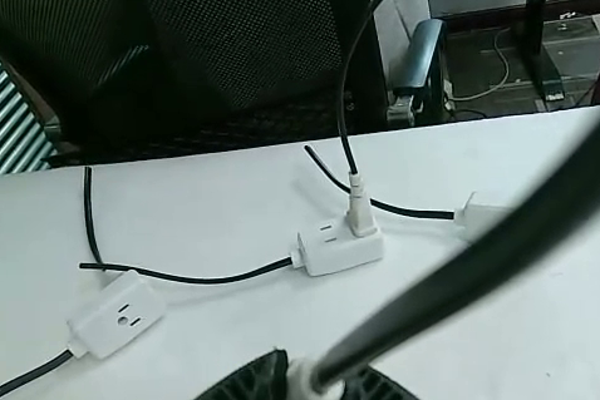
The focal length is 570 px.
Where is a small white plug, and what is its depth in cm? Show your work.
Location: (128, 306)
Endpoints: (70, 350), (151, 288)
Apparent size = √((151 − 70)² + (350 − 288)²) = 102 px
Real size ≈ 5.3 cm
Distance from the camera = focal length × real size / apparent size = 570 × 5.3 / 102 = 29.6 cm
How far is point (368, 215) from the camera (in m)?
0.310
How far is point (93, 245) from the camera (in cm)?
38.3
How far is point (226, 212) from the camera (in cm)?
38.4
